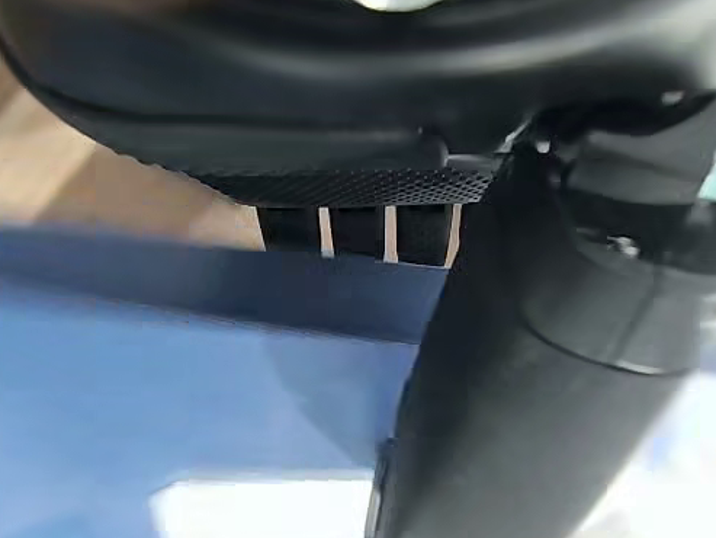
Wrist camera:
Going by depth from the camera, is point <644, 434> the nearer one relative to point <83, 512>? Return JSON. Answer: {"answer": true}
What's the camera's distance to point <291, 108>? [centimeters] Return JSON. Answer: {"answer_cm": 5.7}
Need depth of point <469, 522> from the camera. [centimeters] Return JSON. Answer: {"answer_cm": 7.8}
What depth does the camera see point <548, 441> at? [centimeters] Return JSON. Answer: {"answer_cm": 6.3}
